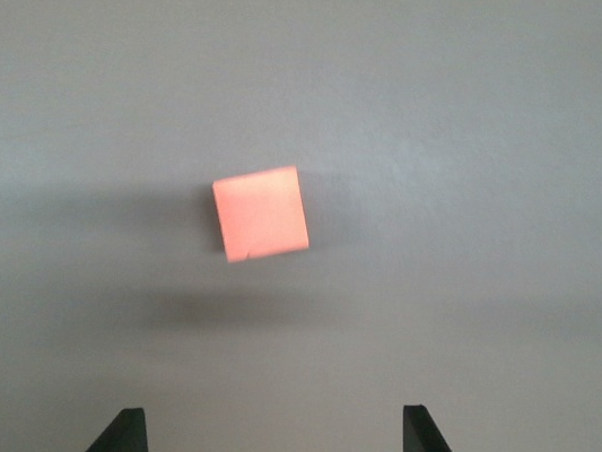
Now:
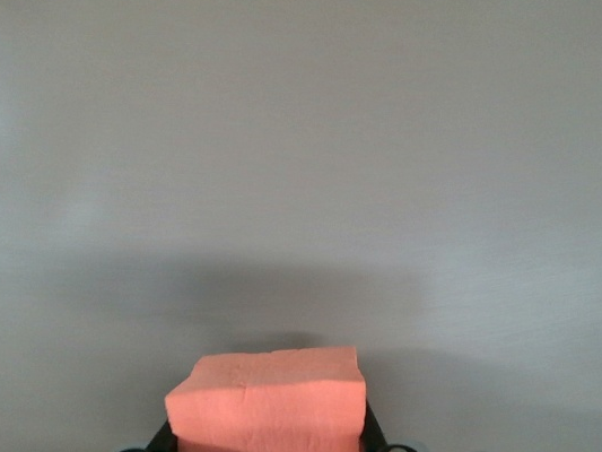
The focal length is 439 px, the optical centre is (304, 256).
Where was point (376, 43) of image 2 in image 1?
out of view
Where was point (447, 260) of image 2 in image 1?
[167, 84]
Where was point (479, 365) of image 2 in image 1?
[191, 145]
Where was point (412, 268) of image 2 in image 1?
[146, 91]
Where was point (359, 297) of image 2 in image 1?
[117, 112]
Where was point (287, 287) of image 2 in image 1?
[71, 111]
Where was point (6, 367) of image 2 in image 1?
out of view
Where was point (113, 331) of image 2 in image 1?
out of view
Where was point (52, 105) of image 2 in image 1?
out of view
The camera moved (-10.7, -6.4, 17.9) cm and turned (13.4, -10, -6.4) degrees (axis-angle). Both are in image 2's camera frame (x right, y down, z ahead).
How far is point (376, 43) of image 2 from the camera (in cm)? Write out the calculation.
Match in image 1: out of view, so can't triangulate
Depth: about 23.8 cm
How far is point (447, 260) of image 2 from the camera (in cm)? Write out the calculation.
Match in image 1: (167, 84)
Lens distortion: small
Without the rotation = (167, 84) rotated by (-13.4, 10, 6.4) degrees = (266, 189)
Parallax in x = 266 - 447 = -181 px
Pixels from centre = 266 - 304 = -38 px
Depth = (focal length * move right - pixels from centre * move ahead) / parallax = (439 * (-10.7) - (-38) * 17.9) / (-181) = (-4697.3 - (-680.2)) / (-181) = -4017.1 / (-181) = 22.2 cm
